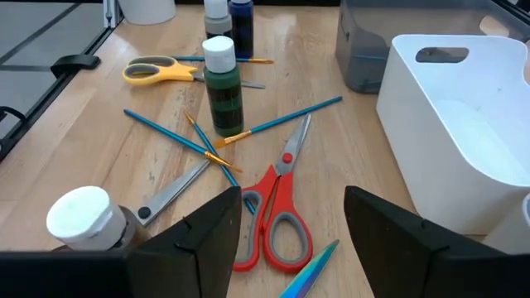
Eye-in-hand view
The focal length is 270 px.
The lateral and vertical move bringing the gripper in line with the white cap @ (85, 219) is 9.0 centimeters left and 1.5 centimeters down.
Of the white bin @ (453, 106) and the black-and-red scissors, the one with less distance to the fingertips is the black-and-red scissors.
